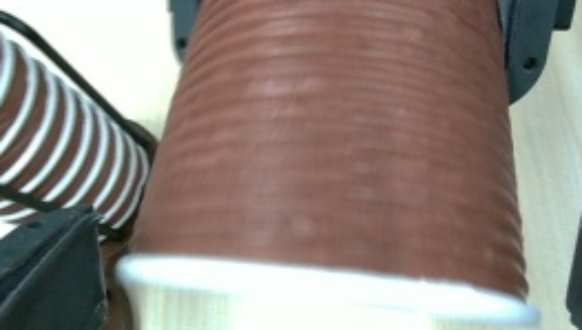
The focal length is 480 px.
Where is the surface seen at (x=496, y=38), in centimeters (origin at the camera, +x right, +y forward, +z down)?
(4.0, 9.4, -2.5)

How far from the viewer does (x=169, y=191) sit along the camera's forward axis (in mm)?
80

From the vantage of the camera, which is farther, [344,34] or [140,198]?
[140,198]

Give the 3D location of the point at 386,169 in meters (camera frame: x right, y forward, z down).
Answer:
(0.014, 0.069, 0.001)

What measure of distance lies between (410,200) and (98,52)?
1.261ft

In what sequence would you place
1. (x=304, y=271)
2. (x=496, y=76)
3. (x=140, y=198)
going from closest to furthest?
1. (x=304, y=271)
2. (x=496, y=76)
3. (x=140, y=198)

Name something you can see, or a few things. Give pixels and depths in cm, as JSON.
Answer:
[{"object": "cup", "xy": [337, 102], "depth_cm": 7.3}]

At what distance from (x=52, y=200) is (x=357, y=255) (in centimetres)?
23.4

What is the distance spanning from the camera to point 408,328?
24.0 centimetres

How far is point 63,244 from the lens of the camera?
7.4 cm

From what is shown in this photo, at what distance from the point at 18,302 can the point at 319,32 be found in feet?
0.192

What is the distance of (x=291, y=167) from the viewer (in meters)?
0.069

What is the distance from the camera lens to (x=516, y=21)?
0.103 metres

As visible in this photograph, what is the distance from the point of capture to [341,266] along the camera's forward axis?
0.207ft

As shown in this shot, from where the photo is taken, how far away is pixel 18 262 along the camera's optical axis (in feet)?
0.219

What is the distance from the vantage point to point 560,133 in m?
0.256

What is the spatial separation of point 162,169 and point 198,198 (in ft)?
0.049

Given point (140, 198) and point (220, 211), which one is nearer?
point (220, 211)
